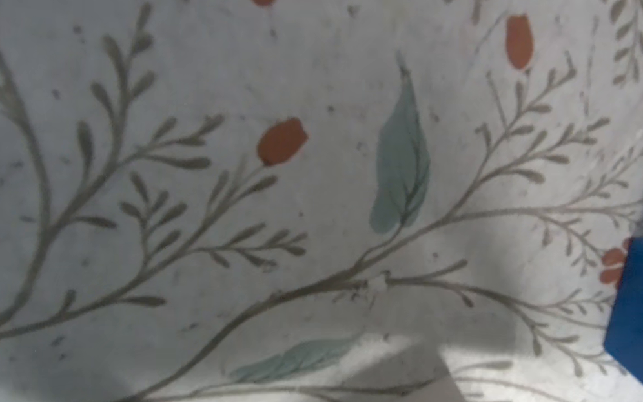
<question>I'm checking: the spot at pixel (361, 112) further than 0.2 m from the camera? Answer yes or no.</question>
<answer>No</answer>
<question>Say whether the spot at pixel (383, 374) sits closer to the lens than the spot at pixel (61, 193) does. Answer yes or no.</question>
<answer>No</answer>
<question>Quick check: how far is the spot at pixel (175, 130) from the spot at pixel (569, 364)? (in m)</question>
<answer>0.11 m</answer>
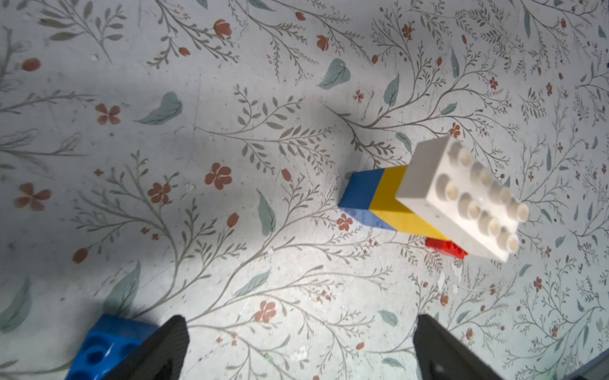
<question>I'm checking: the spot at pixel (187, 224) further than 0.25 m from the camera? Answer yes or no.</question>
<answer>No</answer>
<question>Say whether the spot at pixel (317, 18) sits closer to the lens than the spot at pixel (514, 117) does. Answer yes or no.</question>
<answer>Yes</answer>
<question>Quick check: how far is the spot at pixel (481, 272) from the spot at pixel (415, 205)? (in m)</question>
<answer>0.23 m</answer>
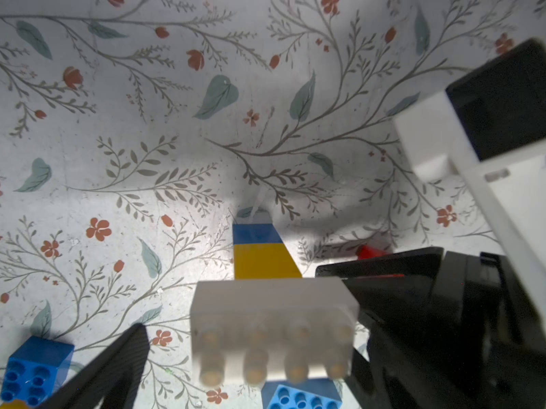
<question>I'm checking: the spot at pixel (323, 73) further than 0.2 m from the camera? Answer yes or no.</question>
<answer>No</answer>
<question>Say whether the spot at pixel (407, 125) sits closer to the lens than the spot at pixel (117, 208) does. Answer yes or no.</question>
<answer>Yes</answer>
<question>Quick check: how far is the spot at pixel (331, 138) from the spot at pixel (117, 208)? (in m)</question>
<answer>0.16 m</answer>
